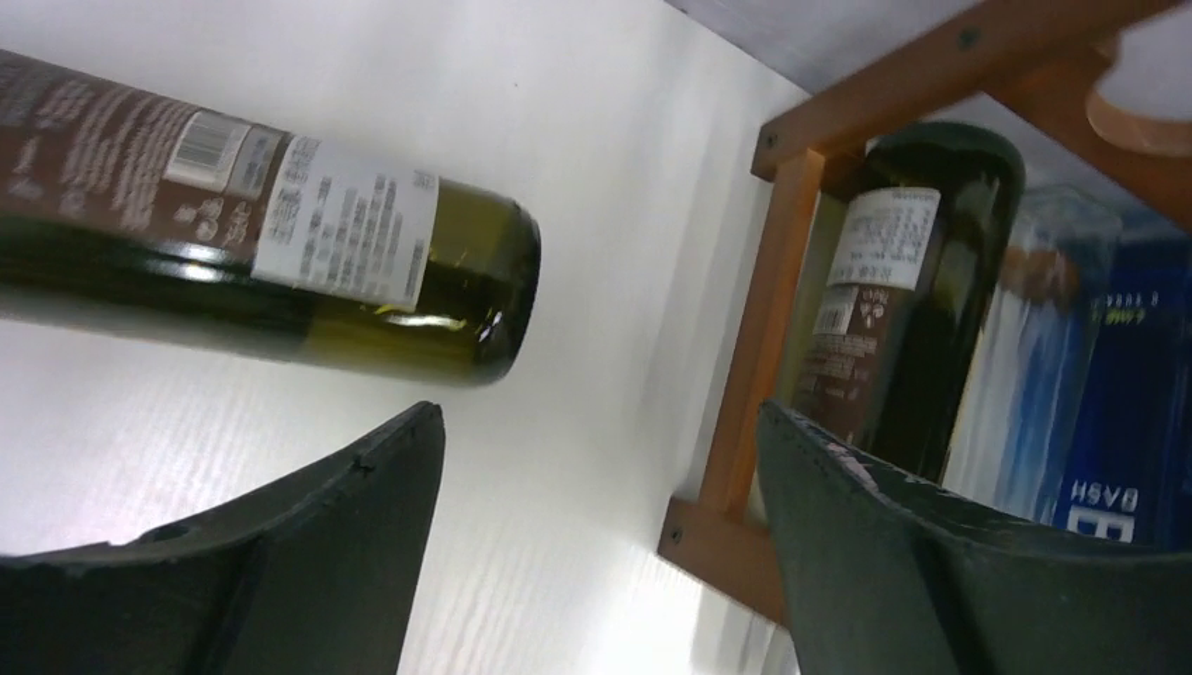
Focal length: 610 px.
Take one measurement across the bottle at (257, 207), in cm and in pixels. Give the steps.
Real span ≈ 6.7 cm
Edge pixels: (219, 348), (279, 131)
Span in pixels = √((279 - 219)² + (348 - 131)²) = 225 px
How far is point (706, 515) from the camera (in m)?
0.270
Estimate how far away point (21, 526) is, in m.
0.199
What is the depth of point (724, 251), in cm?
31.4
